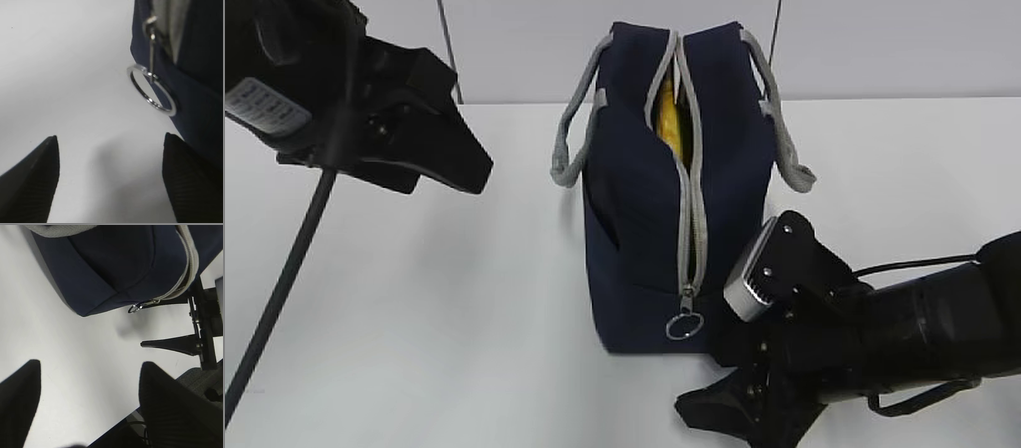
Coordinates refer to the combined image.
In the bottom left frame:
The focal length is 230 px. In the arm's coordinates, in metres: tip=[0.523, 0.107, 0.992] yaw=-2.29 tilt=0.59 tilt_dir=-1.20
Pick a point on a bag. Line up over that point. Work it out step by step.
Bag: pixel (112, 267)
Spot straight below the gripper: (46, 374)
Gap right in the picture: about 0.043 m
Gap up in the picture: about 0.108 m
Picture right, in the arm's axes = (cos(yaw), sin(yaw)) = (cos(-2.29), sin(-2.29)) = (-0.659, -0.752)
Picture up, in the arm's axes = (-sin(yaw), cos(yaw)) = (0.752, -0.659)
Move = gap right * picture right + gap up * picture up = 0.043 * (-0.659, -0.752) + 0.108 * (0.752, -0.659) = (0.053, -0.104) m
New position = tip + move = (0.523, 0.107) + (0.053, -0.104) = (0.576, 0.003) m
Length of the move = sqrt(0.053^2 + (-0.104)^2) = 0.117 m
Lined up already (within 0.02 m)? 0.117 >= 0.02, so no
